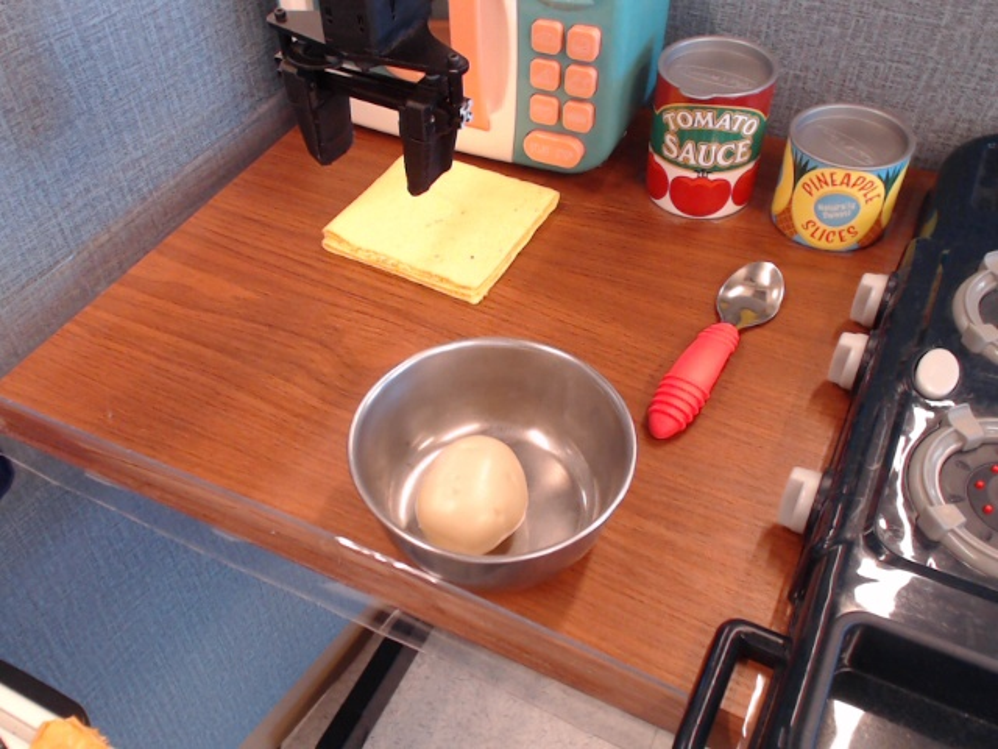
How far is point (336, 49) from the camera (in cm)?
40.7
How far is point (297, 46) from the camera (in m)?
0.432
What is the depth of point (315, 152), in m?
0.457
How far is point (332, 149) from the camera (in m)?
0.463
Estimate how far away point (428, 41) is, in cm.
40.9
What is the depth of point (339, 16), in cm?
39.4
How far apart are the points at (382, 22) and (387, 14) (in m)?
0.004
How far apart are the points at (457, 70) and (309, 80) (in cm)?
7.9
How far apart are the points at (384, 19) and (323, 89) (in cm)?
5.6
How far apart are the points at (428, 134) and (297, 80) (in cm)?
6.9
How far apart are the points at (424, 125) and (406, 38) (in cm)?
4.1
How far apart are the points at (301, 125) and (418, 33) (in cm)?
7.4
